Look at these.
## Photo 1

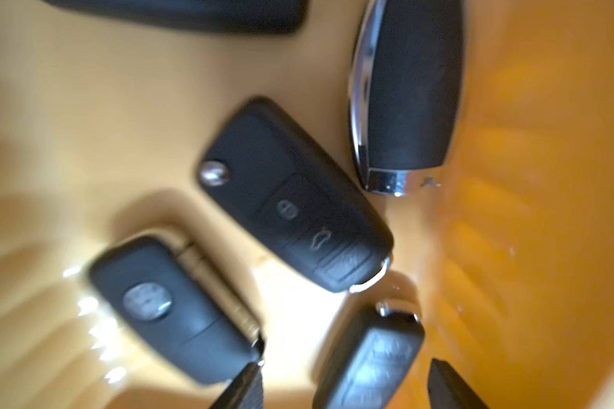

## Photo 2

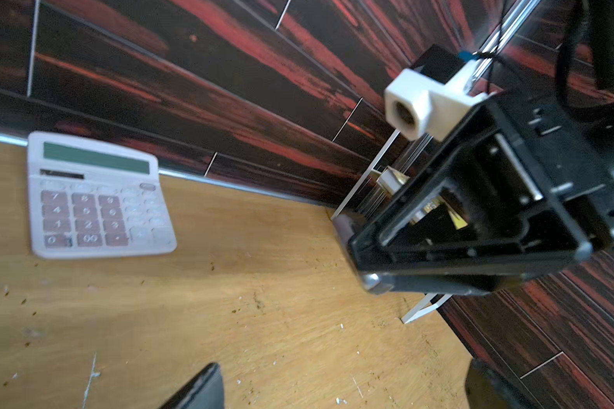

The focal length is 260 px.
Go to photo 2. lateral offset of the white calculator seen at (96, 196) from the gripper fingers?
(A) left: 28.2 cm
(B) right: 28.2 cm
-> A
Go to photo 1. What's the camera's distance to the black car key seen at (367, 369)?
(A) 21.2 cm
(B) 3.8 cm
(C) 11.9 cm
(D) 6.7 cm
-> C
